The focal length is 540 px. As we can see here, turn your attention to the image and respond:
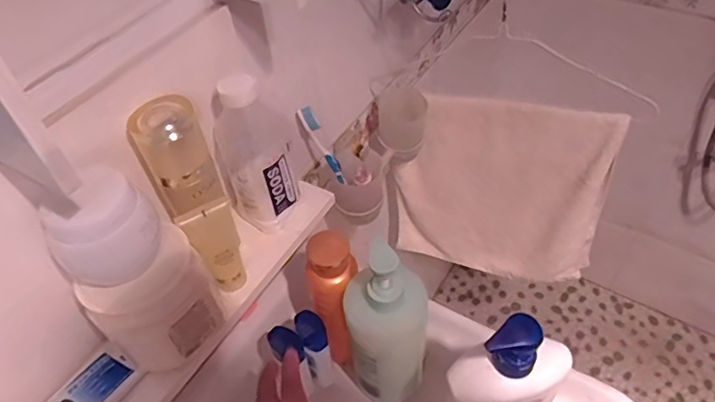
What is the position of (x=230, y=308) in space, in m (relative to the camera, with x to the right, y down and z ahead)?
(-0.115, 0.097, 0.490)

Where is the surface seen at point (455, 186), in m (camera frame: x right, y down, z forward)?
(0.157, -0.024, 0.861)

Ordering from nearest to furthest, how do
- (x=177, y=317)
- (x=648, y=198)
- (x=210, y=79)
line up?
(x=177, y=317), (x=210, y=79), (x=648, y=198)

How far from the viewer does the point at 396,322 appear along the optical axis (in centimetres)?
55.5

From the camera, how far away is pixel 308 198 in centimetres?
56.9

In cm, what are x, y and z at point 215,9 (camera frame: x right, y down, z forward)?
(-12.1, -16.3, 46.1)

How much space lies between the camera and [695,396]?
1.348 m

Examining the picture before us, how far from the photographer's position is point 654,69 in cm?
106.9

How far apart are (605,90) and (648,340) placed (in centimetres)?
72.5

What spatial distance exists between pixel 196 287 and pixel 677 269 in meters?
1.343

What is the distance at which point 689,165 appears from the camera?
3.850ft

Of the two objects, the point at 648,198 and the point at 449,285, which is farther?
the point at 449,285

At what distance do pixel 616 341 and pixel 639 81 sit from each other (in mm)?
737

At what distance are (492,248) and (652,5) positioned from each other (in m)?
0.553

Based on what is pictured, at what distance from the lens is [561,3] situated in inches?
42.16

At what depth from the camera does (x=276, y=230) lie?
54.4 centimetres

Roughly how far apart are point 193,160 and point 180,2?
0.433ft

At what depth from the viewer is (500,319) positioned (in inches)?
59.51

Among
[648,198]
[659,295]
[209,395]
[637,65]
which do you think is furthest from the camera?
[659,295]

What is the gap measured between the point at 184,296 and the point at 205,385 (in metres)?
0.279

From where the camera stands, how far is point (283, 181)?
1.675 ft

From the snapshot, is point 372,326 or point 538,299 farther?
point 538,299

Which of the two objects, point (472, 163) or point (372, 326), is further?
point (472, 163)
